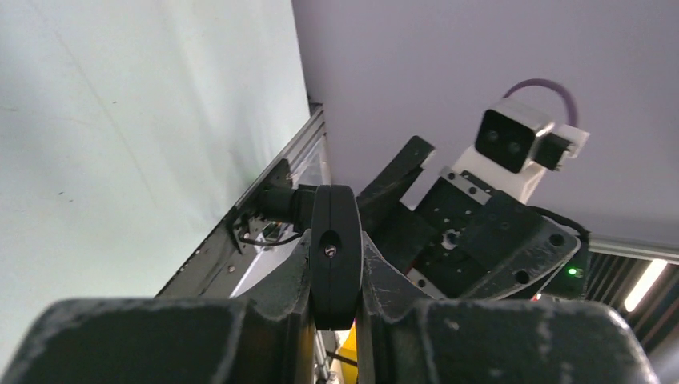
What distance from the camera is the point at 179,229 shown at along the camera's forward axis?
1.432ft

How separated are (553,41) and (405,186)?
1.719ft

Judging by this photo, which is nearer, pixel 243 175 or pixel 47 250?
pixel 47 250

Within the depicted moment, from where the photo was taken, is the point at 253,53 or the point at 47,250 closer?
the point at 47,250

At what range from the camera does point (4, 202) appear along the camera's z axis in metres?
0.26

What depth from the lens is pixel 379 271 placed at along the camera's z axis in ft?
0.31

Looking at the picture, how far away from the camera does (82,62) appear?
0.30m

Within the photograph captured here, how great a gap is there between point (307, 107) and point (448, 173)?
532 millimetres

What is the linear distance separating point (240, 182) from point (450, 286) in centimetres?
39.4

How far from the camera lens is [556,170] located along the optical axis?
0.784 feet

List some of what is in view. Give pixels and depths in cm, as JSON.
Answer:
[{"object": "remote", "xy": [335, 241], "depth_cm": 9.6}]

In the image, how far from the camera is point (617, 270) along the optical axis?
3427 millimetres

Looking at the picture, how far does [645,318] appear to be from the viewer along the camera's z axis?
3.14 m

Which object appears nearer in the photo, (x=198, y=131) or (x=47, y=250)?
(x=47, y=250)

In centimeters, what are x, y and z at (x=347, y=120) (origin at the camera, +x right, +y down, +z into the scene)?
(1.2, -17.1, 82.0)

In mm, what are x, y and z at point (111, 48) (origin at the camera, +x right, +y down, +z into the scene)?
(-219, -137, 324)

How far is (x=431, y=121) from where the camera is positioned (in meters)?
0.75

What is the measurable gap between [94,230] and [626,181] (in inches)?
35.64
